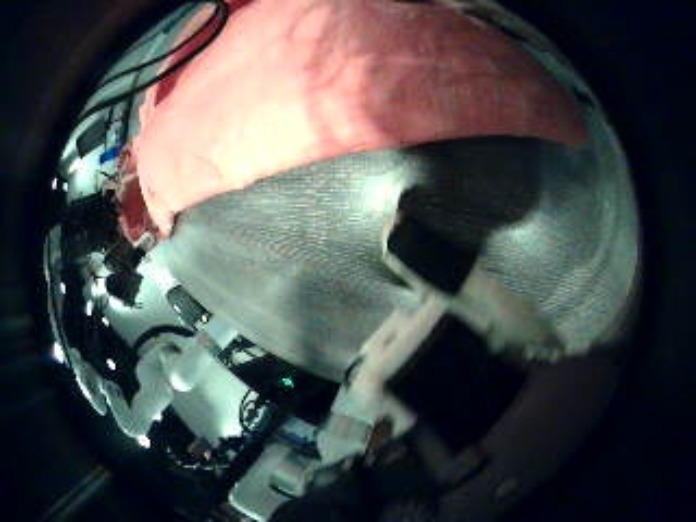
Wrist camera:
Input: Compute the depth of the surface at (301, 309) in camera coordinates.
Output: Approx. 14.6 cm.
Input: Work out how far the surface at (251, 220) is from the camera's viewpoint.
Output: Approx. 11.4 cm.
Input: Estimate how far from the lens the surface at (307, 233) is.
Output: Approx. 10.1 cm.
Input: What's nearer the camera in this picture, the surface at (320, 312) or the surface at (438, 212)?
Output: The surface at (438, 212).
